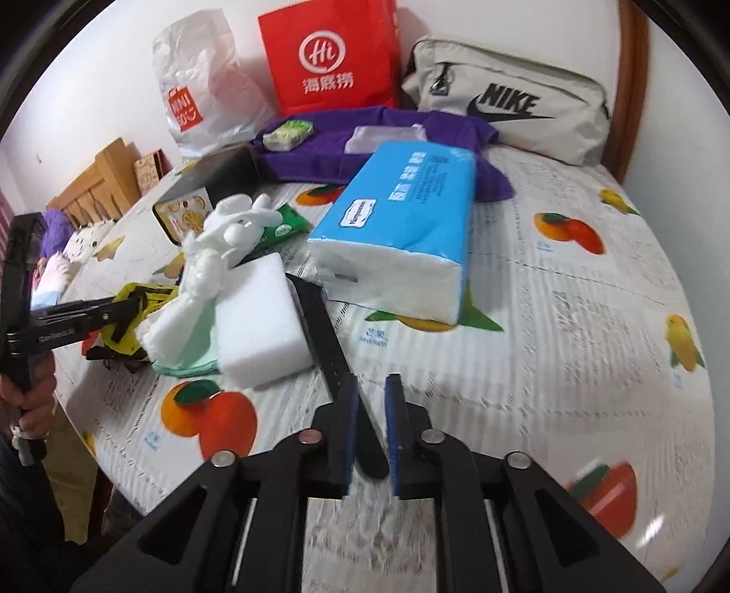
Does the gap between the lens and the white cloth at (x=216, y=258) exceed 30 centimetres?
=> No
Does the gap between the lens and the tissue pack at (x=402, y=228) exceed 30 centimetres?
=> No
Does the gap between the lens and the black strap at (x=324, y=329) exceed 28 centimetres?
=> No
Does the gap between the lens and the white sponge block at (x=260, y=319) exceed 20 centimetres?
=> No
